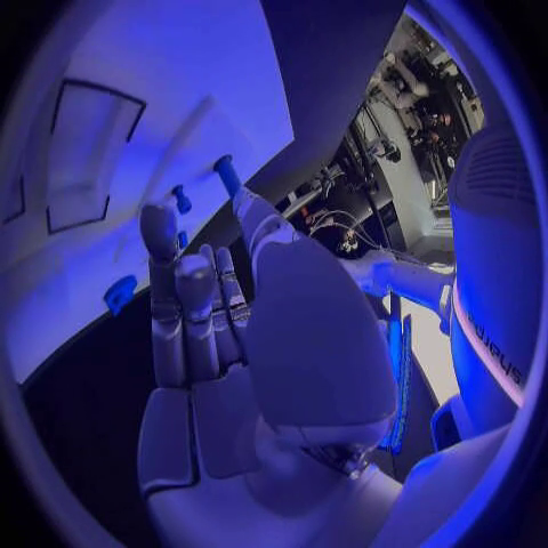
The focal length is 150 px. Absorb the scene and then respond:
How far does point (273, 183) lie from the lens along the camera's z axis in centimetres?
34.8

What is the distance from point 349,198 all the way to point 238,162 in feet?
4.70

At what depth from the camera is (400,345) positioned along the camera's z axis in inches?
16.13

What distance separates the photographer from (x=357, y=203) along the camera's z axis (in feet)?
4.09

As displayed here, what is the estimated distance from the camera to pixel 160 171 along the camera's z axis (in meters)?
0.09

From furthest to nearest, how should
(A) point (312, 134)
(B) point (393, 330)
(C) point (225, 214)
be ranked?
(B) point (393, 330), (C) point (225, 214), (A) point (312, 134)

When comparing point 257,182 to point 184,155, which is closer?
point 184,155

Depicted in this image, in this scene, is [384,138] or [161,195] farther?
[384,138]

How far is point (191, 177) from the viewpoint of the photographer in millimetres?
123

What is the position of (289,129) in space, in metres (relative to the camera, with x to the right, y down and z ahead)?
(0.025, -0.153, 0.170)

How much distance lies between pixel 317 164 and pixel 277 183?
190 millimetres

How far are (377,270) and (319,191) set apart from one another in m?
1.18

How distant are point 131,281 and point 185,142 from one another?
0.21 meters

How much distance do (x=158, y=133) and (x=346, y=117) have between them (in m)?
0.32

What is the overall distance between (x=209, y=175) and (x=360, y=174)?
0.55 metres

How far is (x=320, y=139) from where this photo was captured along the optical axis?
266 mm

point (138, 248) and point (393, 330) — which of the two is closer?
point (138, 248)

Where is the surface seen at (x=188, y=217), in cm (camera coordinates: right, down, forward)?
(-11.2, -6.2, 19.0)

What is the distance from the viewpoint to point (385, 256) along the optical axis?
1.346 feet

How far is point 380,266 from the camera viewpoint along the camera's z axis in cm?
40.7

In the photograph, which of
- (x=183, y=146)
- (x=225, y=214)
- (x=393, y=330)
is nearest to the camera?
(x=183, y=146)

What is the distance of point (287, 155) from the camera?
0.25 metres

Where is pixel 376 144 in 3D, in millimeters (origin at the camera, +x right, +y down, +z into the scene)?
(872, -852, 924)
